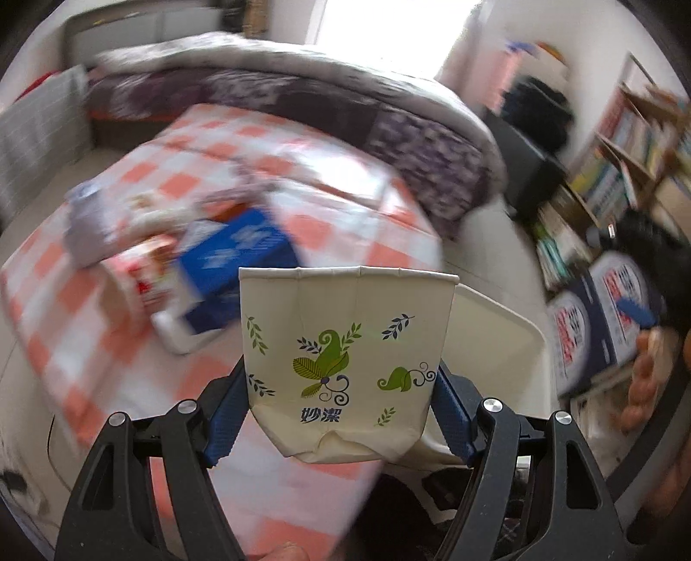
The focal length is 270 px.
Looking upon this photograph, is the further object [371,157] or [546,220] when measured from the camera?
[546,220]

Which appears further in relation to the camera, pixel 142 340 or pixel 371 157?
pixel 371 157

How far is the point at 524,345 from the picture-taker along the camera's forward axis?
0.349 m

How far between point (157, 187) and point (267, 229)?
0.251 meters

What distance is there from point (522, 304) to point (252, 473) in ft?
3.015

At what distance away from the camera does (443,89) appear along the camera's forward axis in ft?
3.653

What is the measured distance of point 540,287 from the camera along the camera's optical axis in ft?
2.803

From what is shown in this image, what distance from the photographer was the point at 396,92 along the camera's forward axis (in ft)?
1.723

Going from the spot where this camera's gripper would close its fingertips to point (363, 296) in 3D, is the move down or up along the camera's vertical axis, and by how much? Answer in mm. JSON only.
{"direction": "up", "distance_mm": 31}

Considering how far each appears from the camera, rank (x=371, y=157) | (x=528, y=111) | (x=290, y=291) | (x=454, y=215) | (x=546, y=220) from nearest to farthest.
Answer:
(x=290, y=291)
(x=371, y=157)
(x=454, y=215)
(x=546, y=220)
(x=528, y=111)

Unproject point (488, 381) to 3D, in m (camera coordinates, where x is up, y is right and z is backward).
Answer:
(-0.178, 0.276, -0.417)

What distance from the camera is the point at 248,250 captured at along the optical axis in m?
0.232

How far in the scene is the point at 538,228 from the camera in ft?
3.245

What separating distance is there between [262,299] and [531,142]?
1597 mm

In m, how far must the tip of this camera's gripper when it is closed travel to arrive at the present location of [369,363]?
0.039

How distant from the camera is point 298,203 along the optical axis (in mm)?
363

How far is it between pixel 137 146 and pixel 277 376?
1.188 m

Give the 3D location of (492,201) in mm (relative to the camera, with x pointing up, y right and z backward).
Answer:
(244, 442, -653)

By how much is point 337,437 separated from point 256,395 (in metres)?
0.036

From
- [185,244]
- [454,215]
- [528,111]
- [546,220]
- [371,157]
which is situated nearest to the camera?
[185,244]

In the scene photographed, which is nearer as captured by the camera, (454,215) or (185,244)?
(185,244)

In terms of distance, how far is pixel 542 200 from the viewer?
3.126 ft

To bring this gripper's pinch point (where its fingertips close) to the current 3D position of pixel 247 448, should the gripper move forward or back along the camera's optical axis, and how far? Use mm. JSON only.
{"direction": "forward", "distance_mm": 47}

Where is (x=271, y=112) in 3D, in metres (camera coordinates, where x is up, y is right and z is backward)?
(0.427, -0.170, -0.541)

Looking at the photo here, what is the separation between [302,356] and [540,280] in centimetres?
116.8

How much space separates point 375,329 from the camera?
9.3 centimetres

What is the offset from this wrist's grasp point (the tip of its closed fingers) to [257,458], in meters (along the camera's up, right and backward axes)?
(-0.105, -0.067, -0.045)
